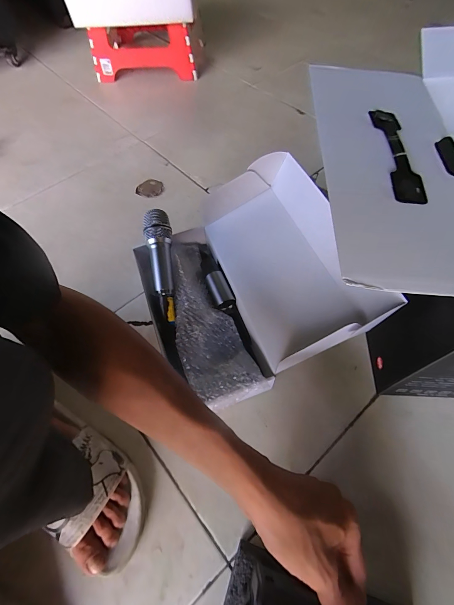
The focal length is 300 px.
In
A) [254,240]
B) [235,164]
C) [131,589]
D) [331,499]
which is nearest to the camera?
[331,499]

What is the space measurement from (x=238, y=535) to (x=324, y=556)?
0.212m

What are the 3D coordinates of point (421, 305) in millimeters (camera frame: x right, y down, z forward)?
(256, 4, 393)

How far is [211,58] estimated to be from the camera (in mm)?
995

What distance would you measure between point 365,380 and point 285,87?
2.579 ft

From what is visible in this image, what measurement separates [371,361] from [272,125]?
66.6cm

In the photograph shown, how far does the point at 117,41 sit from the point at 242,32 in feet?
1.423

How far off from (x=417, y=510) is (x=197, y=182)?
0.714 metres

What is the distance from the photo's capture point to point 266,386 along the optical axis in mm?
404

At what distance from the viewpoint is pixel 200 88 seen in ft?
3.043

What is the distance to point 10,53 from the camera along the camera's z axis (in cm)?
95.5

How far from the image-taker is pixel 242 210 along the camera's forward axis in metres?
0.539

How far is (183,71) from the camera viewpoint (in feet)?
3.009

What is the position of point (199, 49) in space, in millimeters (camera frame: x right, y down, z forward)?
(-95, -859, 1015)

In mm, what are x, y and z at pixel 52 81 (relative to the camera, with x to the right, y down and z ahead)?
(-561, -710, 961)

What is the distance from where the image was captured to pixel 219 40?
101.6 cm

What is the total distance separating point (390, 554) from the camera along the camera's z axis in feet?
1.135

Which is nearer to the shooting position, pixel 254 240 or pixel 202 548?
pixel 202 548

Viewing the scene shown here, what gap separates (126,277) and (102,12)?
2.389 ft

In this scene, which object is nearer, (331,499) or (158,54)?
(331,499)

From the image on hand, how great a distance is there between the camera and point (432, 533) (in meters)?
0.362

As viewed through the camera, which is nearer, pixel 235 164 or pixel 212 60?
pixel 235 164

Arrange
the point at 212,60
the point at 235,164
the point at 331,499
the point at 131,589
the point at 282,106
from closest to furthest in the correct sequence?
the point at 331,499 → the point at 131,589 → the point at 235,164 → the point at 282,106 → the point at 212,60
